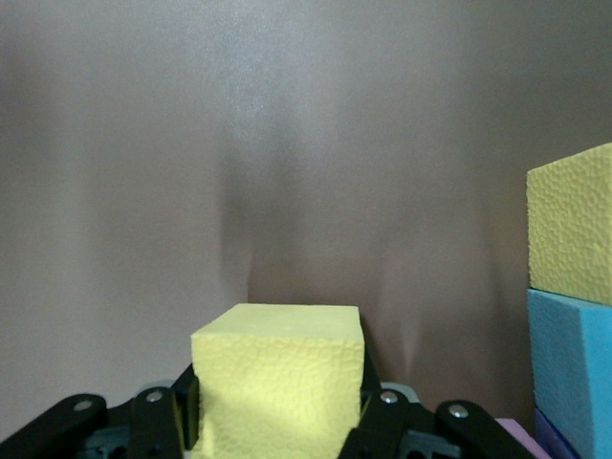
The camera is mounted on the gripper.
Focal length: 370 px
Is the yellow block located at x=279, y=378 further away from the camera than pixel x=435, y=54? True or false?
False.
Is the light blue block located at x=573, y=358 further away from the camera than pixel x=396, y=145? True or false?
False.
Is pixel x=290, y=249 further away from the camera than pixel x=243, y=411? True or false?
True.
Is pixel x=277, y=432 further away from the camera than pixel x=543, y=428? True or false?
False.
